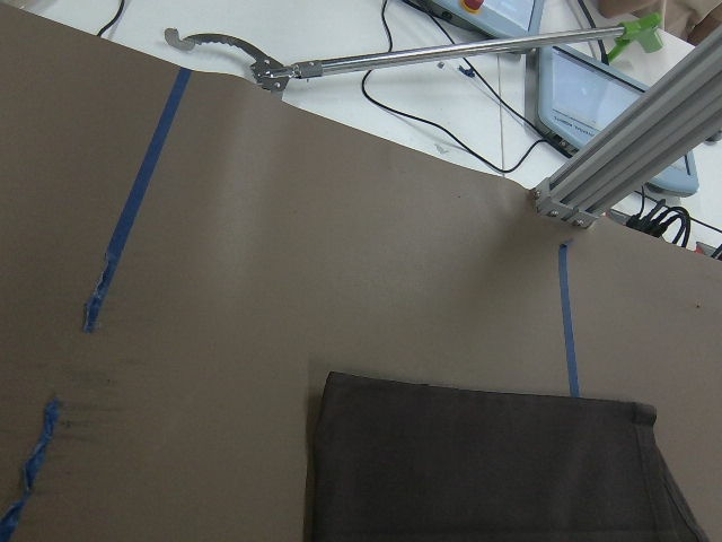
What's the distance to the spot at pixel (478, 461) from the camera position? Roughly 40.6 cm
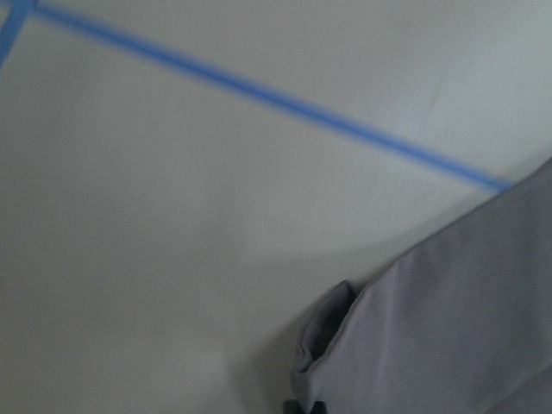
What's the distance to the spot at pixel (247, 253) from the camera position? Roughly 22.7 cm
